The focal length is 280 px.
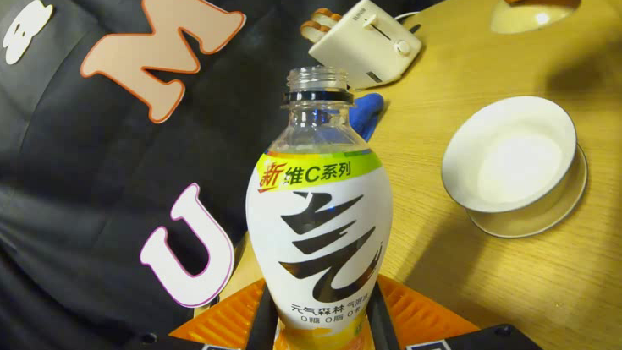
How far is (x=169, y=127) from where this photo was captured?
0.592 metres

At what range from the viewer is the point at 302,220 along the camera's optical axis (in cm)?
8.2

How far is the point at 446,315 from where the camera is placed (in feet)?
0.279

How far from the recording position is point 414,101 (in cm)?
37.2

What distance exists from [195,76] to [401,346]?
0.696 meters

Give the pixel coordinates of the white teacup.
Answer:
(513,158)

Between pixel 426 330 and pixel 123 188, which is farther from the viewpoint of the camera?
pixel 123 188

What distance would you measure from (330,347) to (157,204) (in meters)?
0.650

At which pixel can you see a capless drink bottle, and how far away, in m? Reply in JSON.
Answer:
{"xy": [319, 227], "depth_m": 0.082}

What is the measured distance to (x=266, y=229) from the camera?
89 millimetres

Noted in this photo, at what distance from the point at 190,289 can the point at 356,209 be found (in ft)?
2.073

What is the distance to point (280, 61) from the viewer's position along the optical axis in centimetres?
64.7

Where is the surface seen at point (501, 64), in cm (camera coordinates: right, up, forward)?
(24.2, 15.7, 25.4)

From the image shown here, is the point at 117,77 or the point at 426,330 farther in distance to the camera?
the point at 117,77

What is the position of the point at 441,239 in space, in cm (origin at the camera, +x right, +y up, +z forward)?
(10.1, -5.8, 18.9)

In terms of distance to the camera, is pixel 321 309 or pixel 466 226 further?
pixel 466 226

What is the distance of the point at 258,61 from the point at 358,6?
0.333 m

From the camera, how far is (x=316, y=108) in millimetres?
92

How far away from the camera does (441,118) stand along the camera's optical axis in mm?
296
